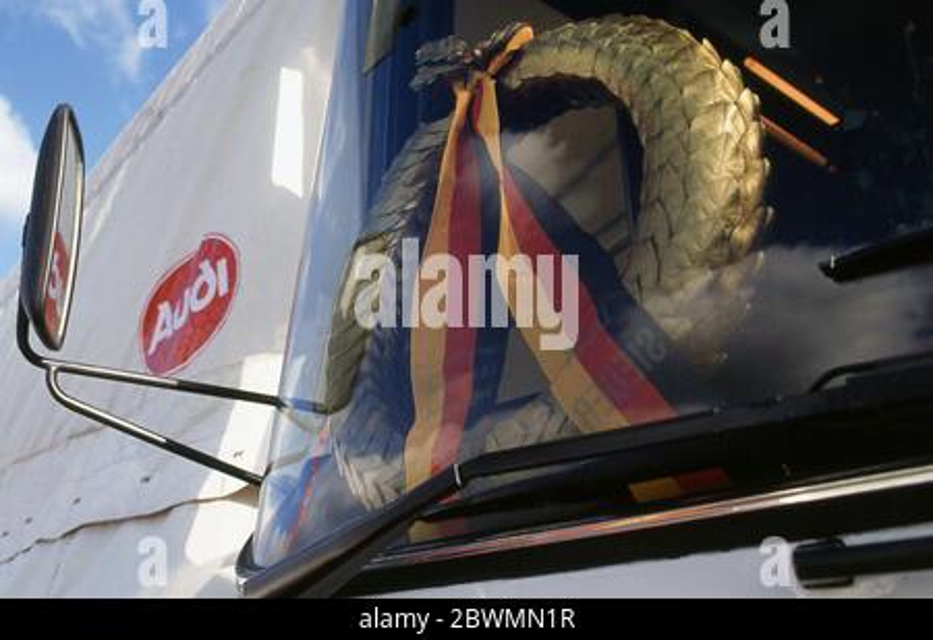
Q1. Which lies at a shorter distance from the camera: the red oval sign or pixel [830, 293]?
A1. pixel [830, 293]

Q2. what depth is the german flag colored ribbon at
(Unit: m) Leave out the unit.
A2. 2.38

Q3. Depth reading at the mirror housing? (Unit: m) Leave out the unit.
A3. 2.70

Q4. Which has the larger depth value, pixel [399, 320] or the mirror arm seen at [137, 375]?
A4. mirror arm seen at [137, 375]

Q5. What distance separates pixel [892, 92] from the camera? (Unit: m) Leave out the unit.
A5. 2.17

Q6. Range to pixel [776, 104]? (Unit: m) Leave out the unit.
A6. 2.23

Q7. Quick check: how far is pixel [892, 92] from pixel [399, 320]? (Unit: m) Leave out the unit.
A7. 0.75

